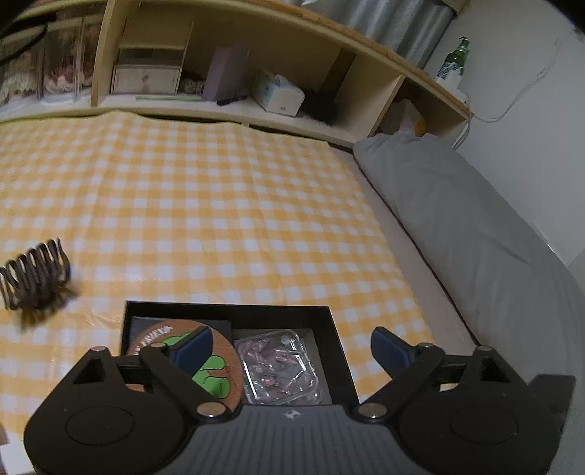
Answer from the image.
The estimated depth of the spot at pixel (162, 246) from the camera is 31.5 centimetres.
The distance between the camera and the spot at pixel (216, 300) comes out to 30.4 centimetres.
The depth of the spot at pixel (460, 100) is 61.3 centimetres.
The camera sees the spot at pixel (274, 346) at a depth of 26.4 centimetres.
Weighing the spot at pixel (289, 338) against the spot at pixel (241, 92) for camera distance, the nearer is the spot at pixel (289, 338).
